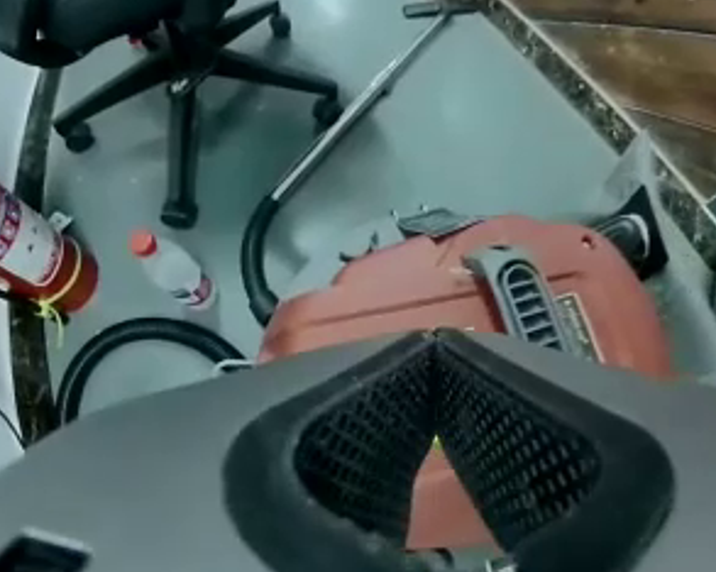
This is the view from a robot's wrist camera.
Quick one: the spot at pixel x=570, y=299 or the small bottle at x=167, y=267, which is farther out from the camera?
small bottle at x=167, y=267
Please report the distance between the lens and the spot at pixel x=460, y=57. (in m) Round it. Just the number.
0.90
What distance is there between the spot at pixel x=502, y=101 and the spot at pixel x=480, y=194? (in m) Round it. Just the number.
0.32
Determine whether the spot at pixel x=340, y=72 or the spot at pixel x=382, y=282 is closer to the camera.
spot at pixel x=382, y=282
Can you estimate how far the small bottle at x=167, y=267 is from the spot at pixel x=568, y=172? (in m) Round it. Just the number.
0.87
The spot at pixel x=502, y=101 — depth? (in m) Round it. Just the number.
0.85
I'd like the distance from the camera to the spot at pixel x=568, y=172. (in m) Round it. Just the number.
0.79
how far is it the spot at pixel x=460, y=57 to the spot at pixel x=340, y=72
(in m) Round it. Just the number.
0.37
